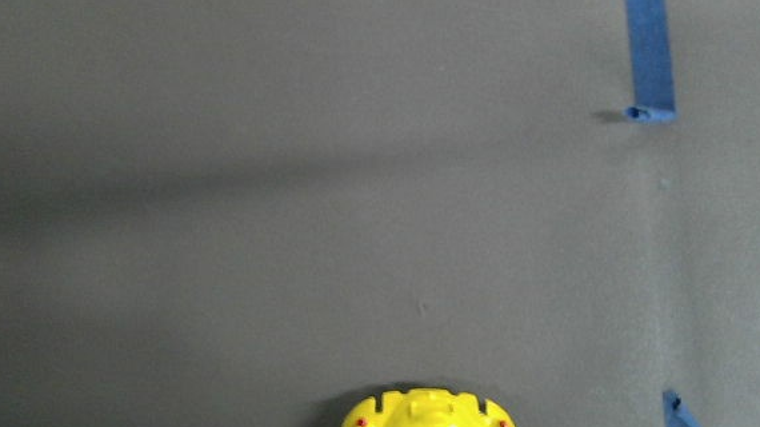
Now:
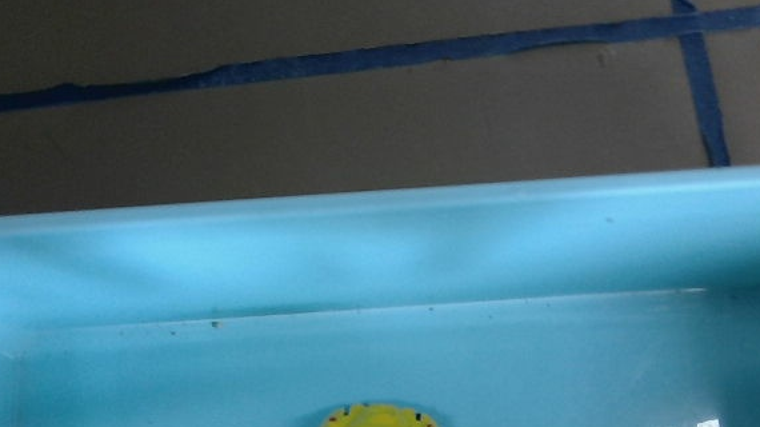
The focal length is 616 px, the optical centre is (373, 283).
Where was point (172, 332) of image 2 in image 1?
out of view
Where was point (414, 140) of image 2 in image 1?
out of view
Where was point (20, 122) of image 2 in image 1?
out of view
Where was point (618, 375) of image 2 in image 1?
out of view
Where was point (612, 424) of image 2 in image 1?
out of view
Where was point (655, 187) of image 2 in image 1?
out of view
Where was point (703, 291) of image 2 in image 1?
out of view
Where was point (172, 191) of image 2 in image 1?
out of view
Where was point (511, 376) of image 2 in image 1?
out of view
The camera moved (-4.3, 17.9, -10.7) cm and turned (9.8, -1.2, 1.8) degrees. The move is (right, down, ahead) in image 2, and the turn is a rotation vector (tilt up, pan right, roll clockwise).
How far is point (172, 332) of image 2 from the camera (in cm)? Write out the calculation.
Match in image 1: out of view, so can't triangulate
Depth ≈ 23.4 cm
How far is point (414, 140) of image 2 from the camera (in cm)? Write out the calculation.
Match in image 1: out of view, so can't triangulate
Depth ≈ 24.8 cm
